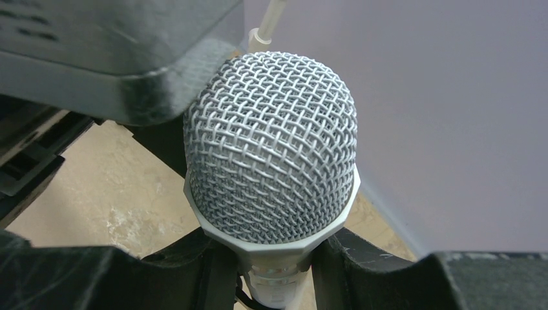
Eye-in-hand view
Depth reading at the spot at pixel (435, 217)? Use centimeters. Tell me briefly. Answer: About 59.0 centimetres.
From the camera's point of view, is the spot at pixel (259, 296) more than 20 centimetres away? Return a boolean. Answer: False
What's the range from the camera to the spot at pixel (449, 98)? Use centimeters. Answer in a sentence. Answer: It's roughly 47.2 centimetres from the lens.
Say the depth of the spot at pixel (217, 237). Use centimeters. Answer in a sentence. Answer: It's about 8.0 centimetres away.
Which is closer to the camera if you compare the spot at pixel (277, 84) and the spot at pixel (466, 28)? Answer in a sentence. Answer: The spot at pixel (277, 84) is nearer the lens.
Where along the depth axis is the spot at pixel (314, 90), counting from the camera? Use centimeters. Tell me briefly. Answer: About 6.8 centimetres from the camera.
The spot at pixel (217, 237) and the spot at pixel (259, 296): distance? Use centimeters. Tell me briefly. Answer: 6.5 centimetres or so.
